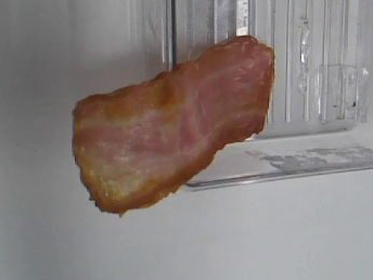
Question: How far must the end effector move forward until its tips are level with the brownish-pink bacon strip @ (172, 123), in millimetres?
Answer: 80 millimetres

